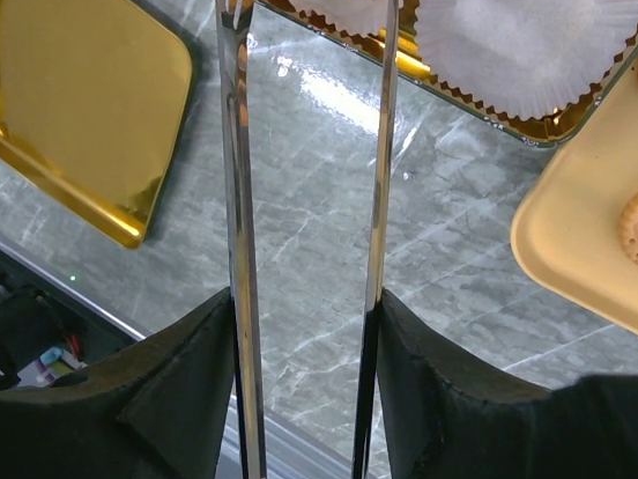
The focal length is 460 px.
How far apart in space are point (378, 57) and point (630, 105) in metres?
0.116

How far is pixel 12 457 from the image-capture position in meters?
0.047

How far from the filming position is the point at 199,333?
103 mm

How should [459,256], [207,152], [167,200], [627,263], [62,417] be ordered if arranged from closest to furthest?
1. [62,417]
2. [627,263]
3. [459,256]
4. [207,152]
5. [167,200]

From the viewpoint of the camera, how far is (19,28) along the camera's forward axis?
0.314 metres

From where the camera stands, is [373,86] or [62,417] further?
[373,86]

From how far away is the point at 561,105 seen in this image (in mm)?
184

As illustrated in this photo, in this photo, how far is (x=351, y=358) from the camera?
0.338 metres

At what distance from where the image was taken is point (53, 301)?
435 millimetres

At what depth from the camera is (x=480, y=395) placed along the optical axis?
0.203 feet

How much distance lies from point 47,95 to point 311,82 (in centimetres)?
21.1

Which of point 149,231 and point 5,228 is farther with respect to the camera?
point 5,228

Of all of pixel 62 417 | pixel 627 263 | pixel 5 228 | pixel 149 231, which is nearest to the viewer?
pixel 62 417

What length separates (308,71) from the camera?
25.2cm

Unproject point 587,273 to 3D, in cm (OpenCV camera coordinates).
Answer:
(14.5, 1.8, 24.1)

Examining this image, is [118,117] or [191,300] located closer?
[118,117]

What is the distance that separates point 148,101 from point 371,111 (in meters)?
0.151

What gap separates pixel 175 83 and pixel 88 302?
0.253m

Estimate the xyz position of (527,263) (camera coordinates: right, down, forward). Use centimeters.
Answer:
(11.2, 1.3, 24.3)

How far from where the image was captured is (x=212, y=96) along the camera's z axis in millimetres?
282

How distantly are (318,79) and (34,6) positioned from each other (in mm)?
206

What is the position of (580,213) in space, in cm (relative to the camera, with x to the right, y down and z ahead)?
(13.3, -1.3, 22.9)

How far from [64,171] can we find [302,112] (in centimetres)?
22.0
